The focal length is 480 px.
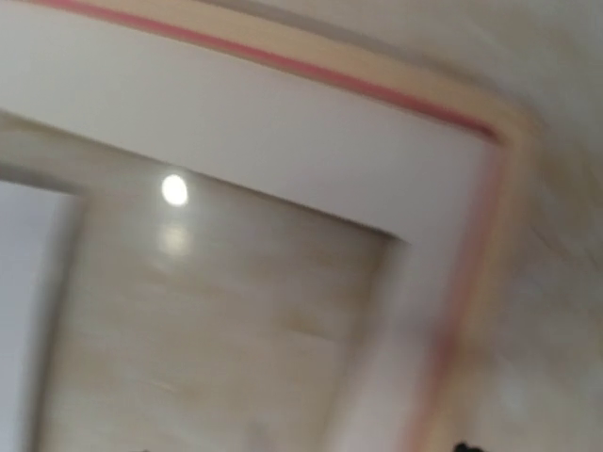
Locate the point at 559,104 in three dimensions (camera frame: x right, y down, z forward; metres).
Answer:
(0.122, -0.057, 0.203)

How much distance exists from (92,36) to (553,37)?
0.704 ft

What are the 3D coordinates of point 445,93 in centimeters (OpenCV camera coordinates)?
(6.1, -5.5, 19.0)

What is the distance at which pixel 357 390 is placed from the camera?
17.5cm

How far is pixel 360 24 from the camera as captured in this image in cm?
20.3

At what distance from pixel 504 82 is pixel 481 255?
81mm

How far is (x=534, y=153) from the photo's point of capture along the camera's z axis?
0.195 metres

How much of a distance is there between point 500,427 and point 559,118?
139mm

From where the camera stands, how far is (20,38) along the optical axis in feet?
0.620

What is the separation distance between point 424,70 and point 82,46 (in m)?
0.149

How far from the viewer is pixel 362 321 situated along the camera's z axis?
0.589ft

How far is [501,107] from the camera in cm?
18.5

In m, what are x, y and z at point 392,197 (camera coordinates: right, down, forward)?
(0.037, -0.011, 0.185)

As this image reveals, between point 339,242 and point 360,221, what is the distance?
1.1cm

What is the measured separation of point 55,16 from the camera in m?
0.191

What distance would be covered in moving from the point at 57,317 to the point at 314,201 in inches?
4.32

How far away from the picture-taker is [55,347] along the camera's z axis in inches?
6.77

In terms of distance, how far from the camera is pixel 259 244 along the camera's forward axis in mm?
182
